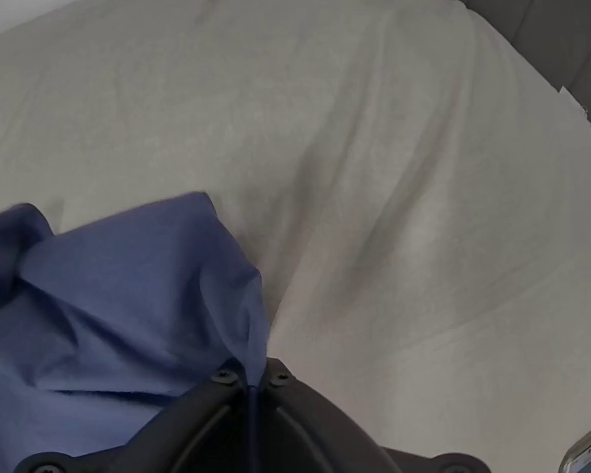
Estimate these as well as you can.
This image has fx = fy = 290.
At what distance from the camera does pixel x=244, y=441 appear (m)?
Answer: around 0.081m
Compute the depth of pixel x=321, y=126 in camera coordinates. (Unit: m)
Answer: around 0.194m
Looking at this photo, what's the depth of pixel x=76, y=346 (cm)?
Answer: around 11.2cm
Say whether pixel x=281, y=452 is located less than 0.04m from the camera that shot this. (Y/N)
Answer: N
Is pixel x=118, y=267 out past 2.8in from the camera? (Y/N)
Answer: Y
